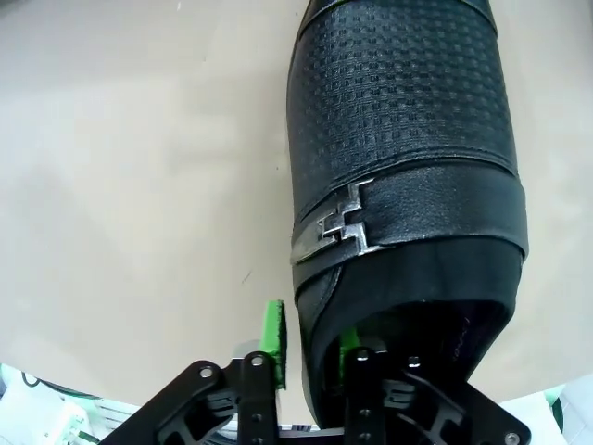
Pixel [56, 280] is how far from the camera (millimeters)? Roughly 183 millimeters from the viewpoint.
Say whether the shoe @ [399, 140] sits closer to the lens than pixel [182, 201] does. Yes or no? yes
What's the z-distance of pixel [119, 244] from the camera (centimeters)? That's 17.4 centimeters.
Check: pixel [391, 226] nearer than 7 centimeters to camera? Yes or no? no
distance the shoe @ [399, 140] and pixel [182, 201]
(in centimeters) About 11.5 centimeters.
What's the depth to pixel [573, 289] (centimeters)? The depth is 19.1 centimeters.
